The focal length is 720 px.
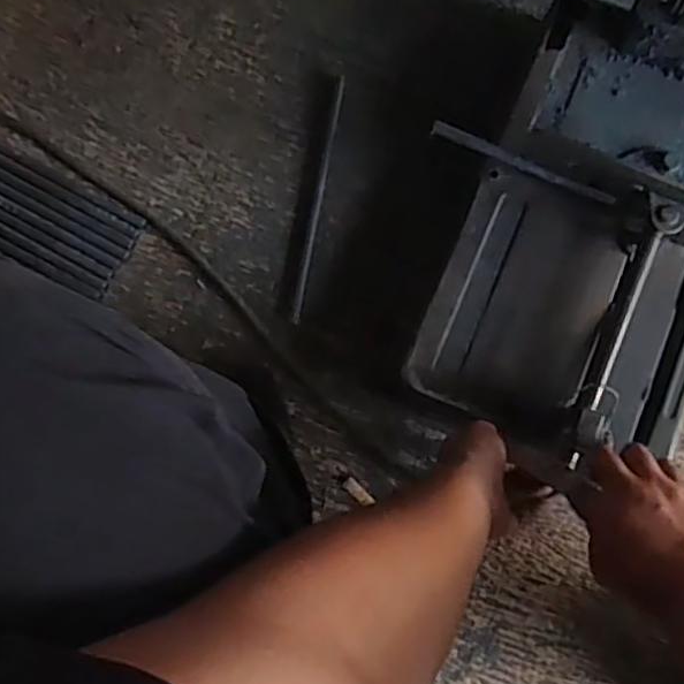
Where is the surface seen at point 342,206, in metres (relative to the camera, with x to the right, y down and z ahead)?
(0.002, -0.138, 0.737)

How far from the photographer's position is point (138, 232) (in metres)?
0.74

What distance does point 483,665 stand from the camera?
0.65 m

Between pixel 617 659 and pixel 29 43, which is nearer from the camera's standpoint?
pixel 617 659

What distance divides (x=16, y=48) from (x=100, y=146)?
0.14 meters

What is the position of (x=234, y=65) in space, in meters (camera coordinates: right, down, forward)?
(-0.114, -0.295, 0.777)

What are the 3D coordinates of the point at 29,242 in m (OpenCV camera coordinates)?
(-0.312, -0.099, 0.741)

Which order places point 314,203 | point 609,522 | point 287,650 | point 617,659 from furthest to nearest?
1. point 314,203
2. point 617,659
3. point 609,522
4. point 287,650

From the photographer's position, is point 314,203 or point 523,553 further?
point 314,203

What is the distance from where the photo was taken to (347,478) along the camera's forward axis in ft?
2.27

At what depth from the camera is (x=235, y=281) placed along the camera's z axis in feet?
2.42

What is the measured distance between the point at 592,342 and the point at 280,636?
18.01 inches

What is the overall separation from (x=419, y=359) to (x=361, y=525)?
30.4cm

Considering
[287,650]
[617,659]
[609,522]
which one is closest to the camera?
[287,650]

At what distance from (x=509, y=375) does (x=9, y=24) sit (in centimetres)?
64.1

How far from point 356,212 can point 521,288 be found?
190mm

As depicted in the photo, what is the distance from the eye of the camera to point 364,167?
2.434 ft

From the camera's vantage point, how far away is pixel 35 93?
0.77 metres

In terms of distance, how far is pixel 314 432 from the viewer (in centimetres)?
70.0

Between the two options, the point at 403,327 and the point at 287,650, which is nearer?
the point at 287,650

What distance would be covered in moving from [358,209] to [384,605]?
1.600 ft

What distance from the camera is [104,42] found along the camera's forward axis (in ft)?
2.57

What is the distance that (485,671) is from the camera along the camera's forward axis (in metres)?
0.65
